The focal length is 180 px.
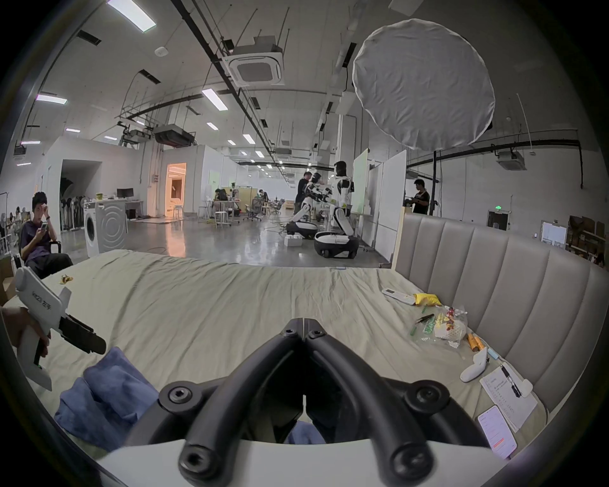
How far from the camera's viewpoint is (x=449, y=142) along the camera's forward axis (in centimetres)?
70.1

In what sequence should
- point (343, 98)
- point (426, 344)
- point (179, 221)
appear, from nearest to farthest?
point (426, 344), point (343, 98), point (179, 221)

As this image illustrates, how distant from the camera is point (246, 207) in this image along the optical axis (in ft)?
20.94

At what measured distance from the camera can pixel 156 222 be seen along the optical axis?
4623 mm

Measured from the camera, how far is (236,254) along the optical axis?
2735 millimetres

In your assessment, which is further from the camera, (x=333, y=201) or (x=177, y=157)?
(x=177, y=157)

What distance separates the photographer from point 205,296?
0.56m

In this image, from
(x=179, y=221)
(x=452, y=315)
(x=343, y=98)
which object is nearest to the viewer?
(x=452, y=315)

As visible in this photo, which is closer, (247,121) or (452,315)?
(452,315)

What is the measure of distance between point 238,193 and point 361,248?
5136 millimetres

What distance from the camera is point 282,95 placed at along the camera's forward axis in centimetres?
499.8

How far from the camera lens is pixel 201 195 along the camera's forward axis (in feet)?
19.40

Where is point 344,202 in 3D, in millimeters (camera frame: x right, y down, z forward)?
(595, -624, 2602)

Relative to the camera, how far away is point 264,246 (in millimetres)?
3285

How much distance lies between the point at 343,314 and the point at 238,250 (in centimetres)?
272.7

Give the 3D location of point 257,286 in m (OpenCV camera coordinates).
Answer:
(-0.190, 0.171, 0.695)

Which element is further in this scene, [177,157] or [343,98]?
[177,157]

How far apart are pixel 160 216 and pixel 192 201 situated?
162.5cm

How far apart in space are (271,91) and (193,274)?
689.5cm

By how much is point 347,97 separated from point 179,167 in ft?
21.44

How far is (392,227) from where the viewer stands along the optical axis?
256.9 cm

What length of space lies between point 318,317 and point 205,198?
7023 mm

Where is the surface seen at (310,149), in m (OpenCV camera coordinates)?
(0.227, -4.060, 7.039)
